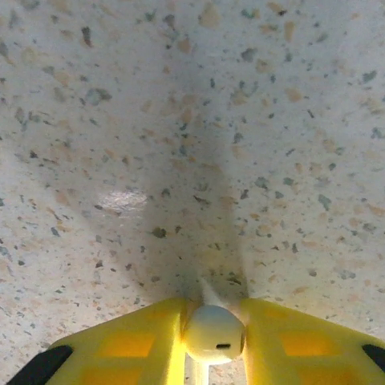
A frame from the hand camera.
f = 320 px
What's the range from the camera to the single earbud seen at (213, 333) (centimetres)?
Approximately 8.1 cm
Depth reading at pixel (7, 96) (centimetres)?
Approximately 7.5 cm
How long would a straight line from pixel (358, 131) to the single earbud seen at (213, 333) be (centimetres)?
Approximately 6.0 cm
How much distance separates the camera from pixel (301, 328) (centimetres)?
Approximately 6.9 cm
